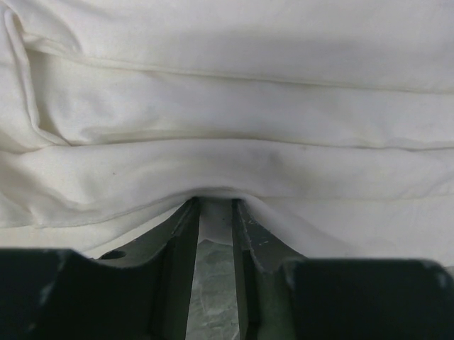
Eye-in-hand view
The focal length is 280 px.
**Question:** From where the camera sits, does the cream-white cloth @ (227, 114) lie nearer than the surface at (277, 213)?
**Answer:** Yes.

**Question:** need distance the surface at (437, 74) to the cream-white cloth @ (227, 114)
Answer in millimeters.
**Answer:** Approx. 119 mm.

**Question:** the depth at the surface at (32, 27) (millimeters)?
**Answer:** Approx. 115 mm.

**Question:** 400 mm — is the surface at (437, 74) closer than that to the camera?
**Answer:** Yes.

**Question:** Find which of the surface at (136, 34) and the surface at (208, 179) lies farther from the camera.
**Answer:** The surface at (208, 179).

